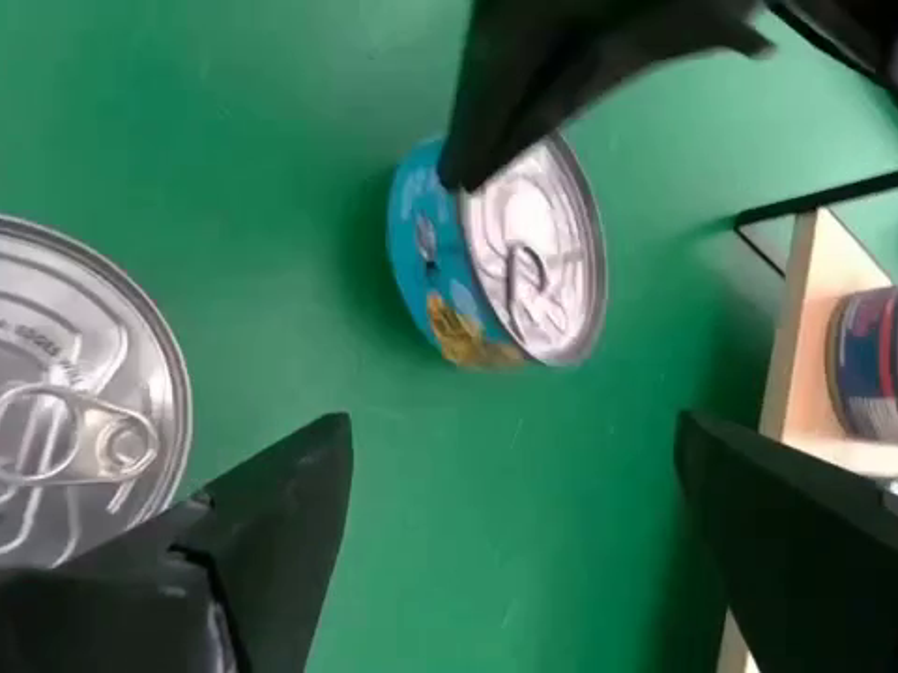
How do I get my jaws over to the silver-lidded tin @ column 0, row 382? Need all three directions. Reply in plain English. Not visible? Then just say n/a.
Your fingertips get to the silver-lidded tin @ column 0, row 382 if you move the hand 4.2 inches to the left, 0.0 inches up and 0.9 inches forward.
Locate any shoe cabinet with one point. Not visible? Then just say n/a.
n/a
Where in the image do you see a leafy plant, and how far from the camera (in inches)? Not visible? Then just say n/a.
n/a
